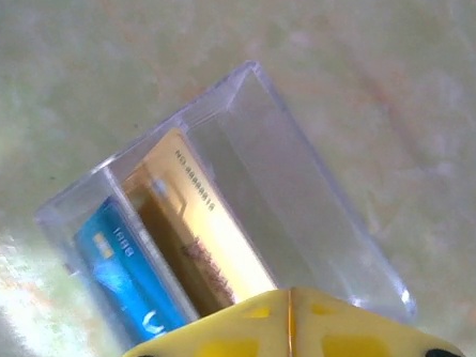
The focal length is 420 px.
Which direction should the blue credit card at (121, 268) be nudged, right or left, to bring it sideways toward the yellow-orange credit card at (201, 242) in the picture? right
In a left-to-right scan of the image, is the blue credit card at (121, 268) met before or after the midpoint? before
